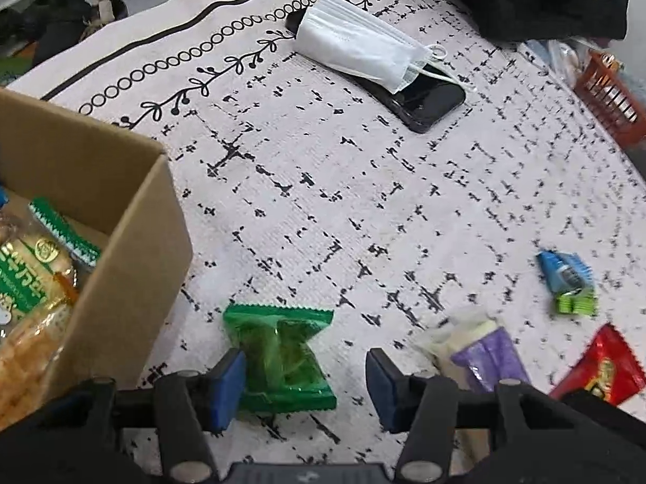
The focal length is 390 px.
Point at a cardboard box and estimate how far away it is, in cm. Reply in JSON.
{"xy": [142, 238], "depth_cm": 11.5}
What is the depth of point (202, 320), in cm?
19.5
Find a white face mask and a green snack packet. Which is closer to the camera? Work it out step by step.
White face mask: at (358, 42), depth ≈ 25.5 cm
Green snack packet: at (280, 360), depth ≈ 15.9 cm
Depths: 15.9 < 25.5
Closer to the camera: green snack packet
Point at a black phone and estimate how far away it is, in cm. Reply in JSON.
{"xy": [427, 98], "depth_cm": 28.4}
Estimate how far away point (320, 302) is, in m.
0.214
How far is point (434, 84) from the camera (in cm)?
28.9
